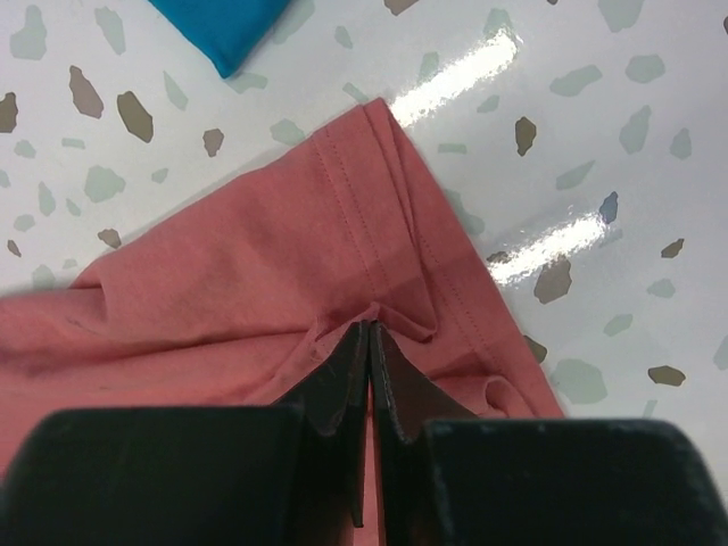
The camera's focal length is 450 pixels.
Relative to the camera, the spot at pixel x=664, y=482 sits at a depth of 3.1 centimetres.
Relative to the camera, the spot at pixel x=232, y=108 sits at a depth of 17.2 centimetres.
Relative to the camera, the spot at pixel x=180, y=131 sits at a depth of 17.8 centimetres.
